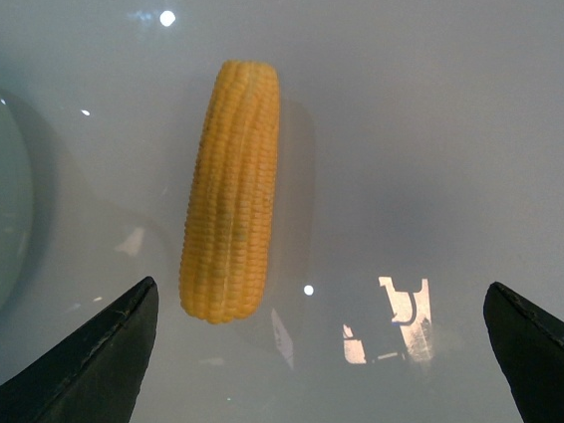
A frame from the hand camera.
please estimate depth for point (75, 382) 6.8cm
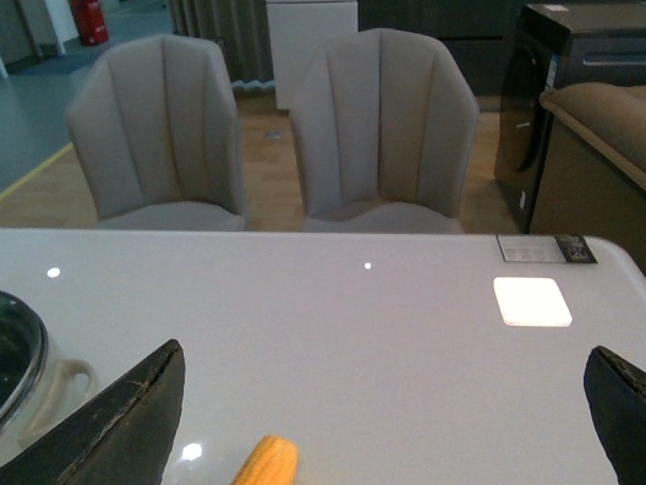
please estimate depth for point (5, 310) 44.5cm
